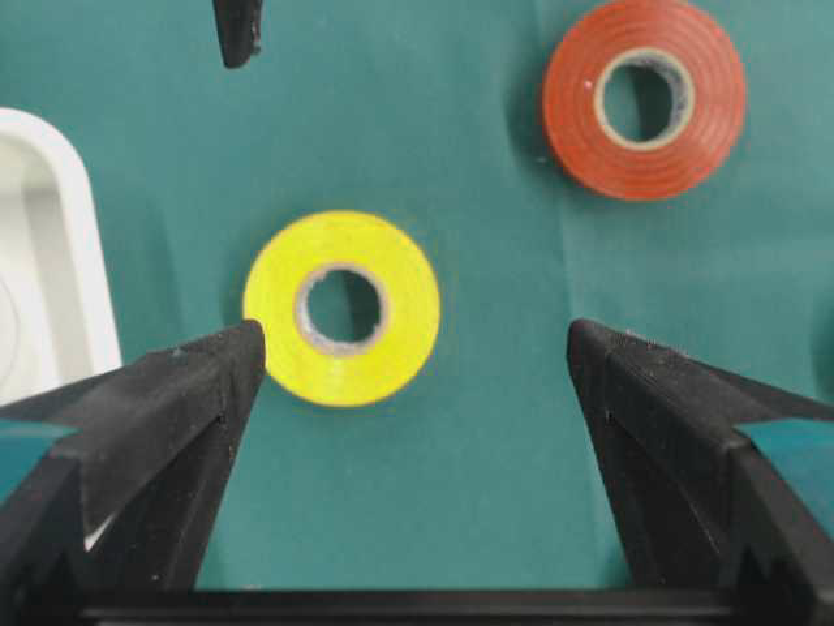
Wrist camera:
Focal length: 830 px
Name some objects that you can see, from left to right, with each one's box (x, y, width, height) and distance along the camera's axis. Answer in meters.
- white plastic tray: [0, 108, 121, 296], 0.337 m
- yellow tape roll: [244, 211, 196, 196], 0.319 m
- red tape roll: [543, 0, 204, 201], 0.302 m

